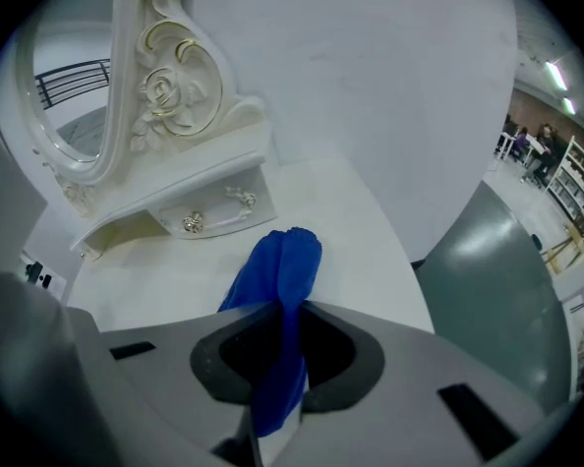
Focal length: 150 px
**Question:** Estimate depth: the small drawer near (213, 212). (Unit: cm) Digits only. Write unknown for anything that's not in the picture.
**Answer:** 15.4

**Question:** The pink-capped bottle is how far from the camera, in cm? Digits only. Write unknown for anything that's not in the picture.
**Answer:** unknown

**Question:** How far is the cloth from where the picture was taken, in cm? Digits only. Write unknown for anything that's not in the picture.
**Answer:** 11.2

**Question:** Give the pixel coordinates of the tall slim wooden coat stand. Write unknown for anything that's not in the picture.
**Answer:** unknown

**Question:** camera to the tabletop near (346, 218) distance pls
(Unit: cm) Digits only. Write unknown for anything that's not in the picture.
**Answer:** 16.7

